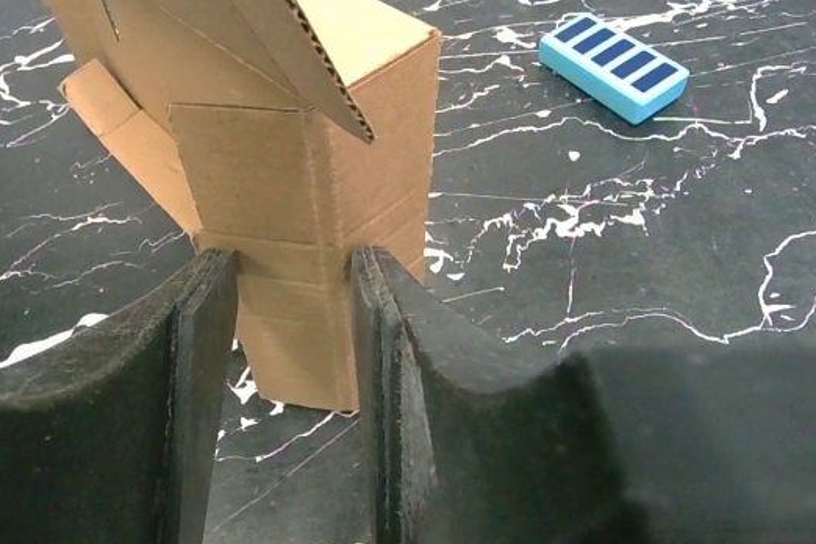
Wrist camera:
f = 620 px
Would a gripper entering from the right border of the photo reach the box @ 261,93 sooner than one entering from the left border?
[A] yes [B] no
[B] no

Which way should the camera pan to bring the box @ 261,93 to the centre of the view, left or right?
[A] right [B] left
[B] left

